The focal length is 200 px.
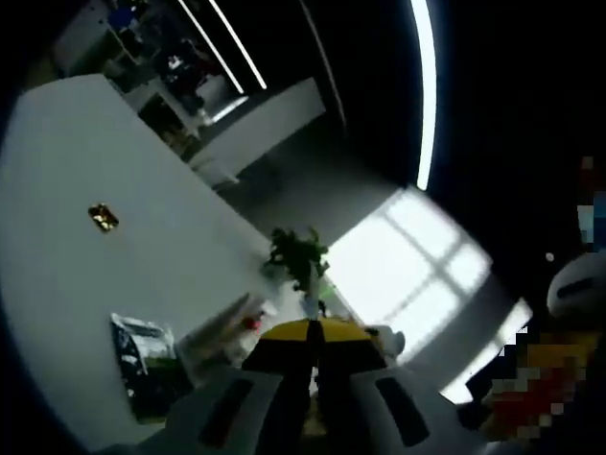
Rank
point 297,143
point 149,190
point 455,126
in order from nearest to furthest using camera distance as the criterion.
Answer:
point 149,190, point 455,126, point 297,143

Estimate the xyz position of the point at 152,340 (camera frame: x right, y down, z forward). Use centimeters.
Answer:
(-23.4, 17.3, 21.5)

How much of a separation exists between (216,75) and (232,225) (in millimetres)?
4459

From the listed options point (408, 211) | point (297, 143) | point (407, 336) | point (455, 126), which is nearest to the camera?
point (455, 126)

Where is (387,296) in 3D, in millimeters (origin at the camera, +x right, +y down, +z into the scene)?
(1005, 816, 2183)

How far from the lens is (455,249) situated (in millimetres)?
2094

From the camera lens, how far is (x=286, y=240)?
1091 millimetres

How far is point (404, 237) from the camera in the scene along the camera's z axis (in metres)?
2.431

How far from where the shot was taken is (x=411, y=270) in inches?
87.25

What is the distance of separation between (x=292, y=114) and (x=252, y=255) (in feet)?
8.500

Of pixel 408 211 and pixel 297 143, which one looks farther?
pixel 297 143

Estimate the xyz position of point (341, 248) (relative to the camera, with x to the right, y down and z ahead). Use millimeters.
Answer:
(511, 272, 2652)

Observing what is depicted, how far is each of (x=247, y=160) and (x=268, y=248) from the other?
6.423ft

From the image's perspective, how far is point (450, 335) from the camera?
1654mm

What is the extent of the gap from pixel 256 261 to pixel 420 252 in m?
2.121

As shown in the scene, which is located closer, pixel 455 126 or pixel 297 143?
pixel 455 126

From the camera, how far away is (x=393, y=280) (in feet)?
7.355

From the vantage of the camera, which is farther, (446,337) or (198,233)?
(446,337)

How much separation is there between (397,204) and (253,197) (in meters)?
2.374

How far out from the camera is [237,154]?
109.87 inches

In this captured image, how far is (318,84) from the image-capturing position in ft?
8.926

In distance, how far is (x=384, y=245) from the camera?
2477 millimetres

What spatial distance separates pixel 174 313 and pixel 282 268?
762 millimetres
